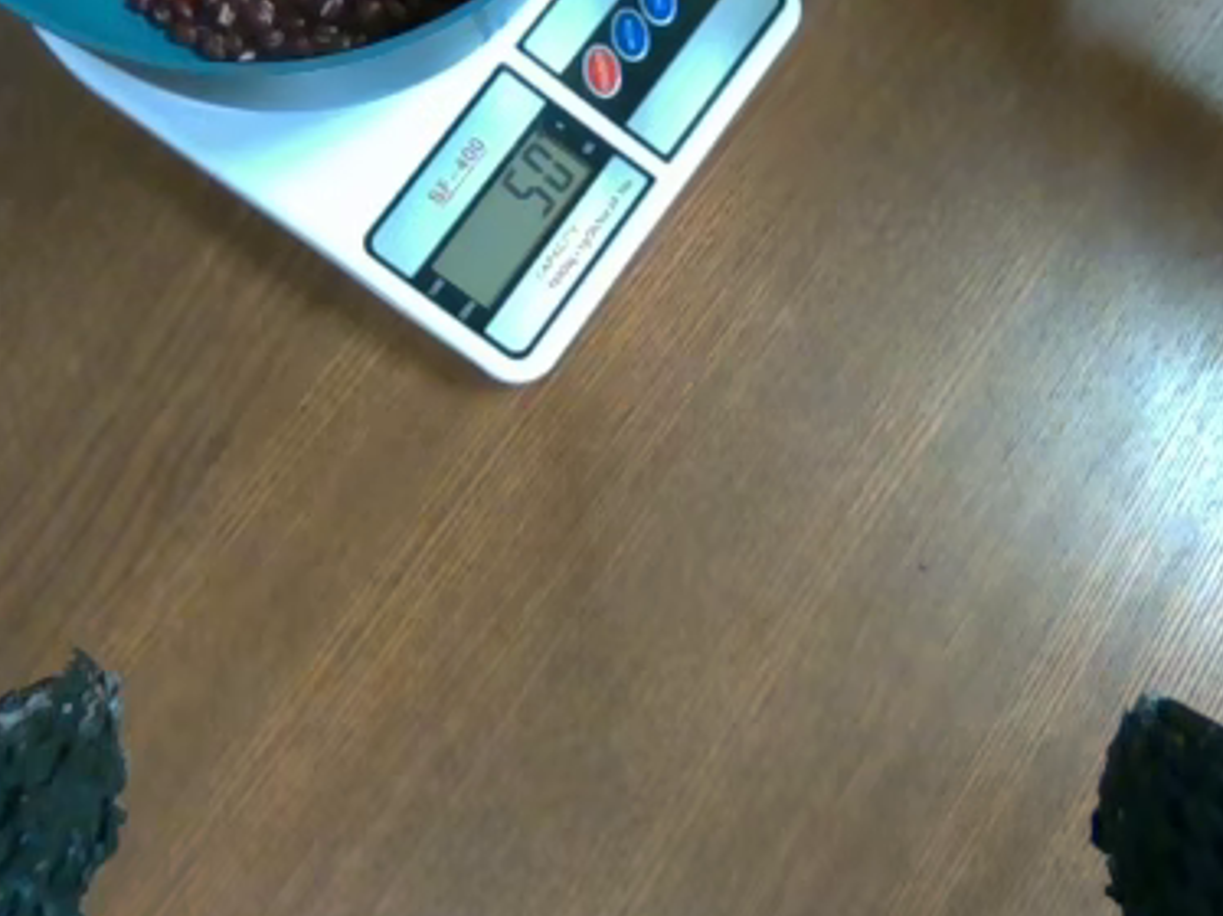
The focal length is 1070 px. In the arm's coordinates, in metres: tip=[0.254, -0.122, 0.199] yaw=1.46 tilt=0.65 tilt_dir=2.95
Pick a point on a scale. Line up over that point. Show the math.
Scale: pixel (479, 188)
Where the gripper would land: (575, 629)
Error right in the image: about -0.031 m
Error up in the image: about 0.122 m
Image right, in the arm's axes = (cos(yaw), sin(yaw)) = (cos(1.46), sin(1.46)) = (0.111, 0.994)
Image up, in the arm's axes = (-sin(yaw), cos(yaw)) = (-0.994, 0.111)
Move = error right * image right + error up * image up = -0.031 * (0.111, 0.994) + 0.122 * (-0.994, 0.111) = (-0.125, -0.017) m
Target = tip + move = (0.254, -0.122) + (-0.125, -0.017) = (0.129, -0.139) m
Length of the move = sqrt((-0.125)^2 + (-0.017)^2) = 0.126 m
Lined up before moving (within 0.02 m)? 0.126 >= 0.02, so no
